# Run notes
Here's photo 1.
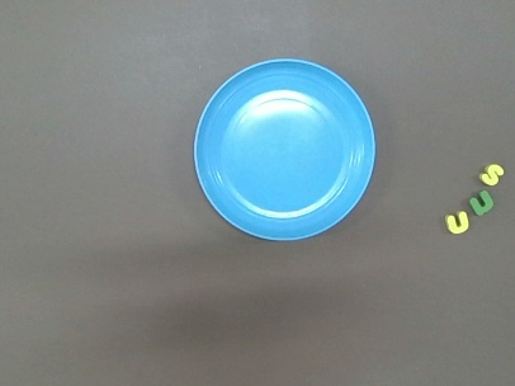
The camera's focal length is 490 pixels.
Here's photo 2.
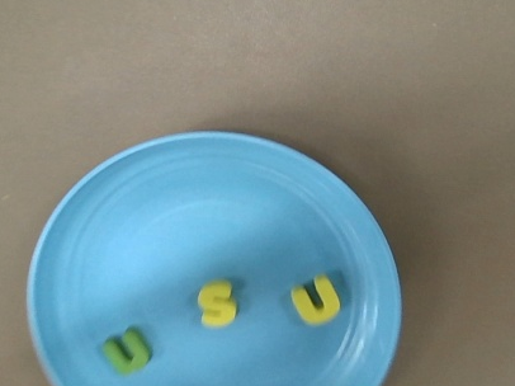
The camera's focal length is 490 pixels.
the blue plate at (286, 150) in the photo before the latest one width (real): 7.9 inches.
